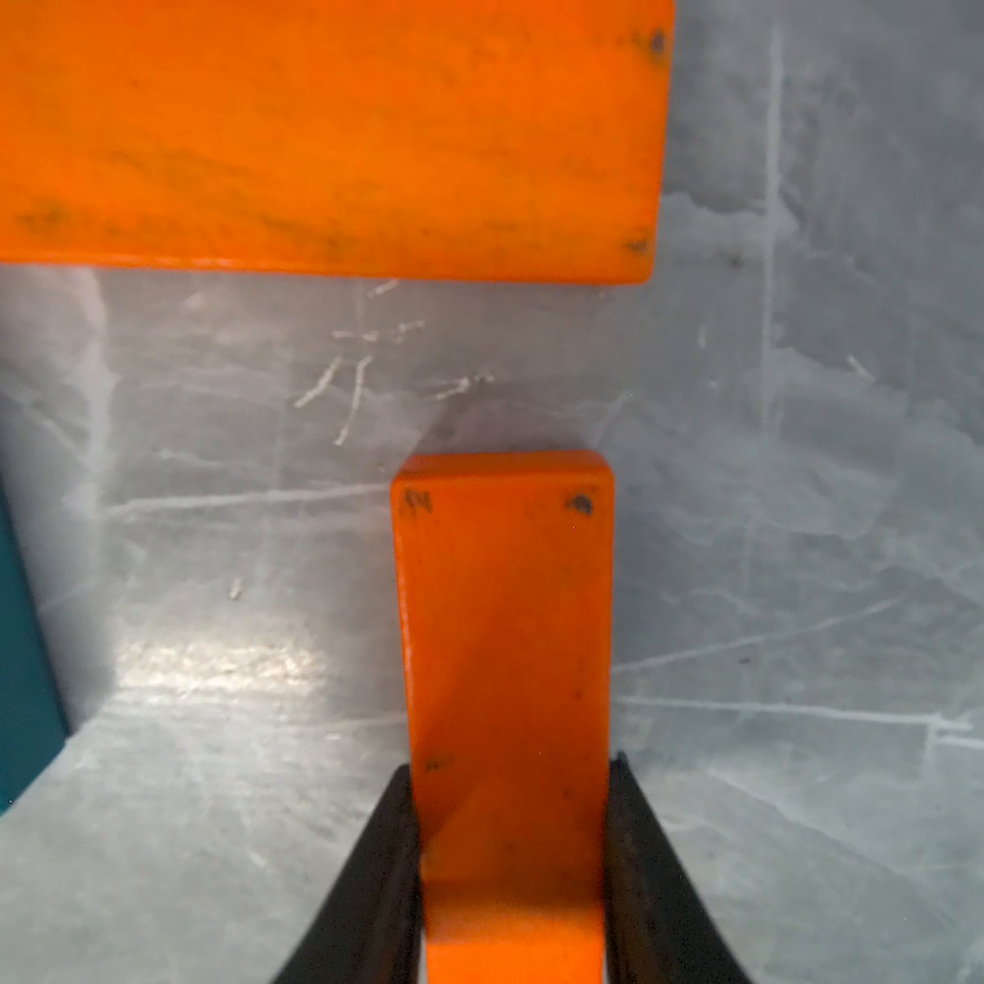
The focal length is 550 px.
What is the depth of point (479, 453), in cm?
8.2
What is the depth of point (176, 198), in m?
0.061
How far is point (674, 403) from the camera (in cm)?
8.6
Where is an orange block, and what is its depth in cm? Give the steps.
Pixel: (503, 524)
Endpoints: (409, 717), (608, 717)
Apparent size = 608 − 409 = 199 px
Physical size ≈ 2.8 cm
Distance = focal length × physical size / apparent size = 550 × 2.8 / 199 = 7.7 cm
